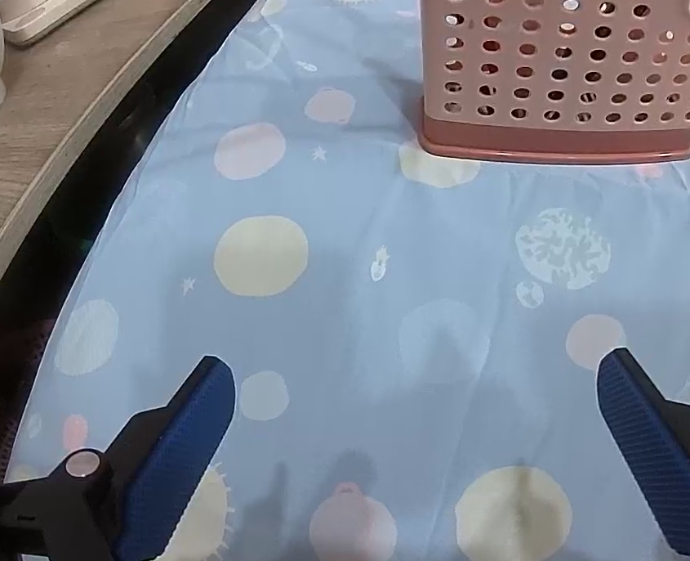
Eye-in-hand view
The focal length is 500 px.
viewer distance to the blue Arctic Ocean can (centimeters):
blue Arctic Ocean can not found
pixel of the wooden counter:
(28, 143)
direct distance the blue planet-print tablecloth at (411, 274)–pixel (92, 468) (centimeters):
19.3
